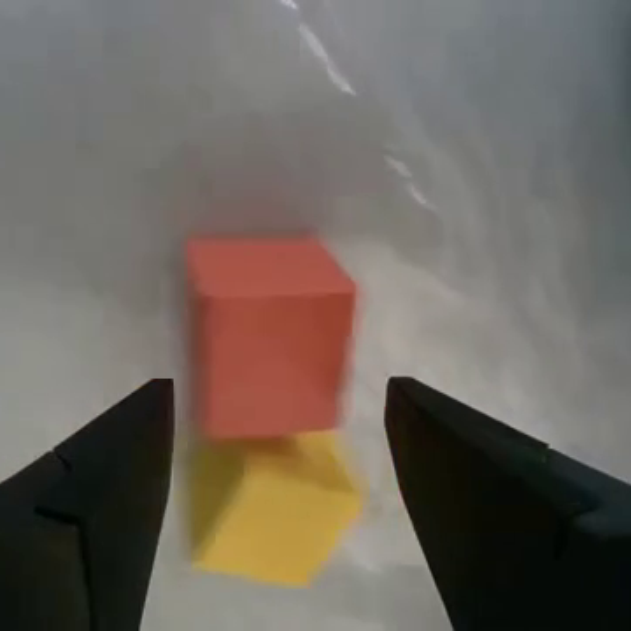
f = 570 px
<question>Q: lateral offset of the red cube located at (272,290) from the end effector's fingertips. (in cm) Digits only. Use signs: + is left.</question>
<answer>0.5</answer>
<question>Where do I need to move, side to side and up and down, to be pointing at the yellow cube located at (272,484)? (in cm) Digits only. Count left and up as positive.</question>
<answer>[0.4, -1.4]</answer>
